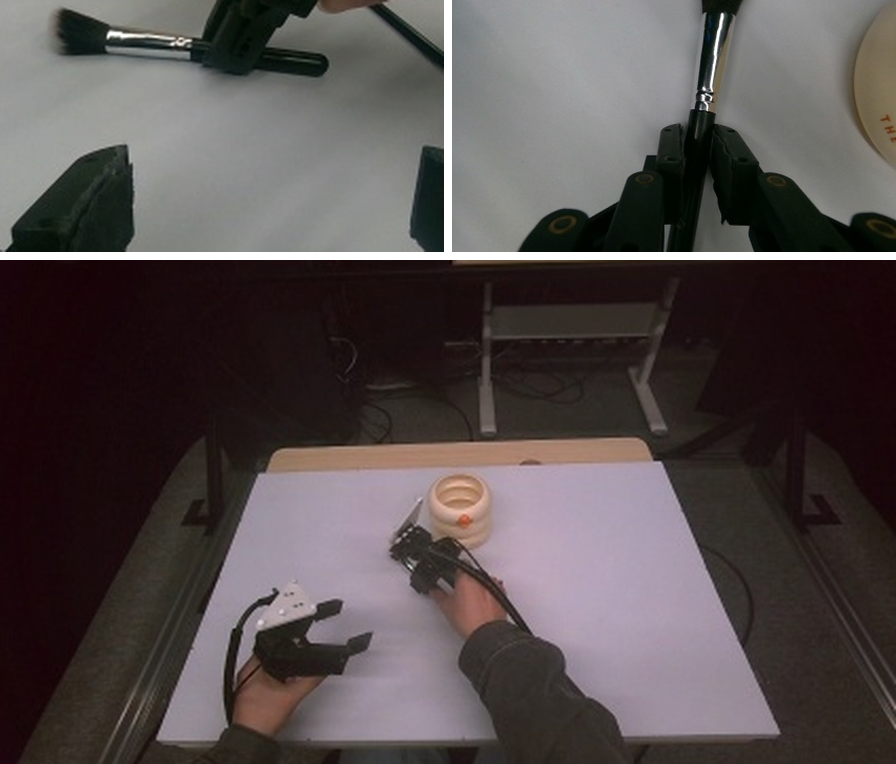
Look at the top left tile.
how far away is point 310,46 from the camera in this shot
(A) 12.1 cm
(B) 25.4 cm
B
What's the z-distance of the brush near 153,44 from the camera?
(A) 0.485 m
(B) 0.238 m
B
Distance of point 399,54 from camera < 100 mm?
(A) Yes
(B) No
B
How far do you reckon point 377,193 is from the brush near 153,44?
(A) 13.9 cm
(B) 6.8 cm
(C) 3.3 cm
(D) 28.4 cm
A
